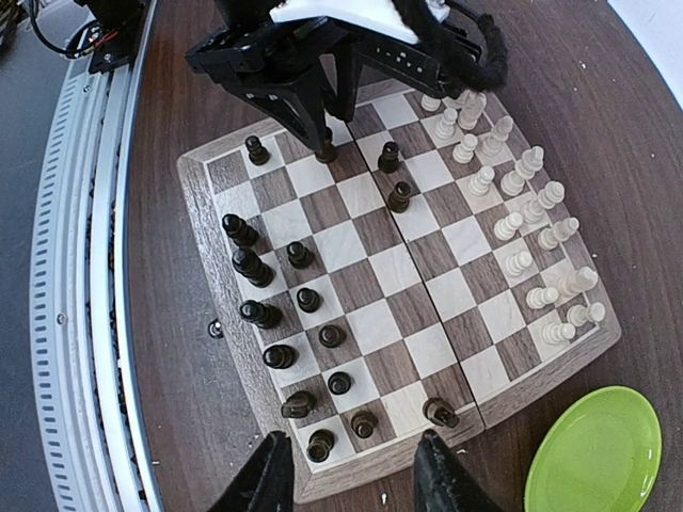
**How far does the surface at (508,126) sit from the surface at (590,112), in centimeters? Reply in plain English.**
Straight-line distance, the surface at (590,112) to the surface at (508,126): 18.6 cm.

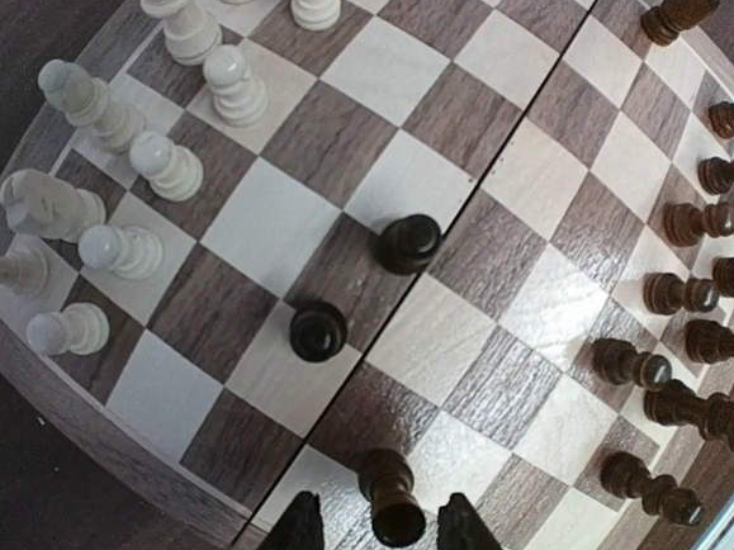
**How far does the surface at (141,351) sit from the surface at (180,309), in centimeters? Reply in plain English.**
Straight-line distance, the surface at (180,309) to the surface at (141,351): 1.9 cm.

